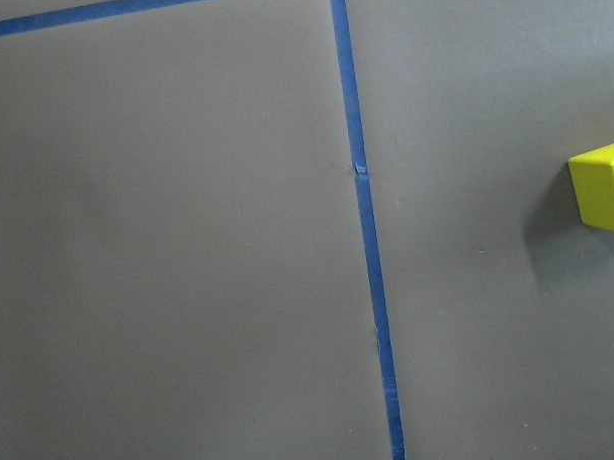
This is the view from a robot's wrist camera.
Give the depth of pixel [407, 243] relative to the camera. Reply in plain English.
In camera coordinates, pixel [407, 243] has a depth of 33.7 centimetres.

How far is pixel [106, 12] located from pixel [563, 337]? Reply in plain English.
The vector from pixel [106, 12] to pixel [563, 337] has a length of 39.5 centimetres.

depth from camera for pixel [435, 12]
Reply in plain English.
Pixel [435, 12] has a depth from the camera of 31.3 centimetres.

